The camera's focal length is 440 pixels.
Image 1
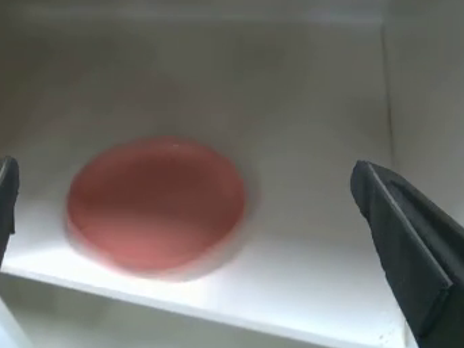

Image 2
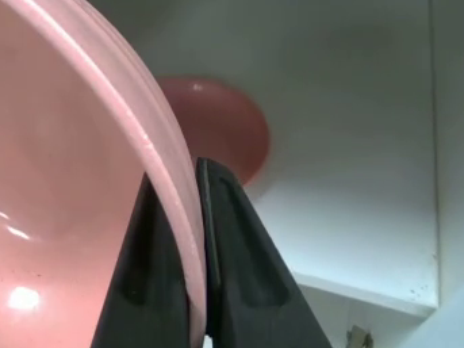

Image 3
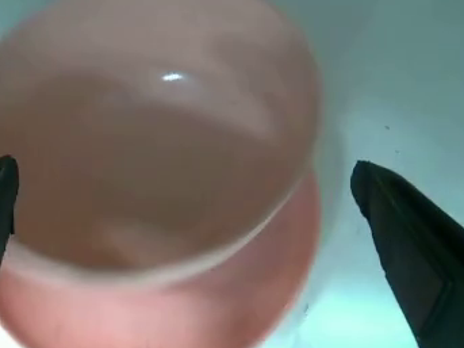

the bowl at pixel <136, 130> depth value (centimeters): 23.5
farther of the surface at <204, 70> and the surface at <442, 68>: surface at <442, 68>
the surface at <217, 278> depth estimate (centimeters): 21.3
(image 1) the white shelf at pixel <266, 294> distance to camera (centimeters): 39.8
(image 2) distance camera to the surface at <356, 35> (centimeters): 59.2
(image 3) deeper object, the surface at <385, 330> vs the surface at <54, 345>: surface at <385, 330>
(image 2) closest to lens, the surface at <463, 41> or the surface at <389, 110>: surface at <463, 41>
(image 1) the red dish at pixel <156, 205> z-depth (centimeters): 43.9
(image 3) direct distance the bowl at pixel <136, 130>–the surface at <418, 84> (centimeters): 18.1
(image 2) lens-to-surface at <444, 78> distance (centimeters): 45.5
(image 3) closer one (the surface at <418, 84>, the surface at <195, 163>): surface at <195, 163>
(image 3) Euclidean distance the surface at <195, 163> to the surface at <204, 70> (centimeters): 5.1
